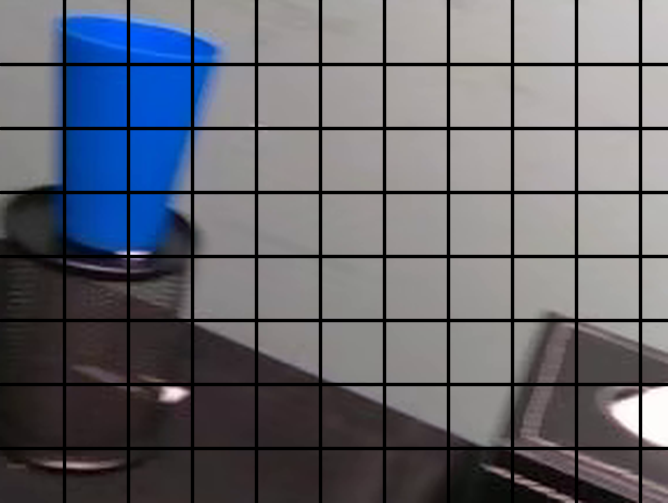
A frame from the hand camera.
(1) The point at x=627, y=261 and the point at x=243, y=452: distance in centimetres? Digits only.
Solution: 37.9
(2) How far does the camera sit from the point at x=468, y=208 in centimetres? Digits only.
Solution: 72.3
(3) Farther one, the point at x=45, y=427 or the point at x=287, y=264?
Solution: point at x=287, y=264
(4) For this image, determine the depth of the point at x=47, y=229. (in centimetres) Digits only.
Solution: 35.9
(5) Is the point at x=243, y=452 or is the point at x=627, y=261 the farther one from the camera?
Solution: point at x=627, y=261
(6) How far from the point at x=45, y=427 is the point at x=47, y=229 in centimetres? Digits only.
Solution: 8.2
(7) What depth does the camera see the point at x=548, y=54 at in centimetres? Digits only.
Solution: 67.1
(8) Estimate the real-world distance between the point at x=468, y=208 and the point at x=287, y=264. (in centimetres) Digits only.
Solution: 16.7
